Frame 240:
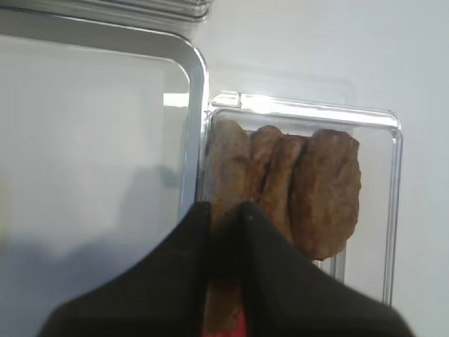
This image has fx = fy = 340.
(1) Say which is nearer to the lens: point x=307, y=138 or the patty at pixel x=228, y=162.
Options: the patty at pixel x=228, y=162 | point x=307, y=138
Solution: the patty at pixel x=228, y=162
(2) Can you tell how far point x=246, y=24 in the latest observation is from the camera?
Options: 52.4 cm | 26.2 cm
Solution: 26.2 cm
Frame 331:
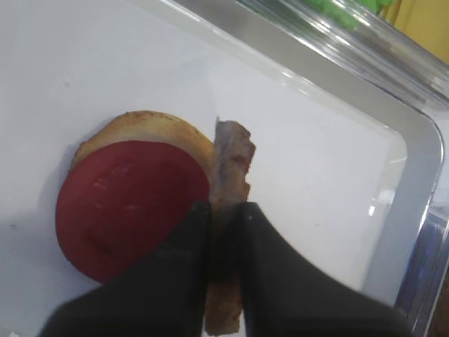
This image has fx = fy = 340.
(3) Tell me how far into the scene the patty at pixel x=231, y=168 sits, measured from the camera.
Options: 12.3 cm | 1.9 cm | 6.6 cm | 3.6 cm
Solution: 12.3 cm
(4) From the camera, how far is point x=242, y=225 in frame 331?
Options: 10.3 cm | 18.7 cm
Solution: 10.3 cm
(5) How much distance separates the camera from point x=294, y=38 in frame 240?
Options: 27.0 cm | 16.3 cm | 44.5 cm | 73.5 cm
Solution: 27.0 cm
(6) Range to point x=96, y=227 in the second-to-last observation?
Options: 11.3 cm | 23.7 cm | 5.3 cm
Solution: 23.7 cm
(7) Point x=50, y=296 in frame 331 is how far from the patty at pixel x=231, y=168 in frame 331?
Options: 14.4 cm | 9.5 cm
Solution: 14.4 cm
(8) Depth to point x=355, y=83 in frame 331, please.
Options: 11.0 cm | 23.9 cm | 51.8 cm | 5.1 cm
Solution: 23.9 cm
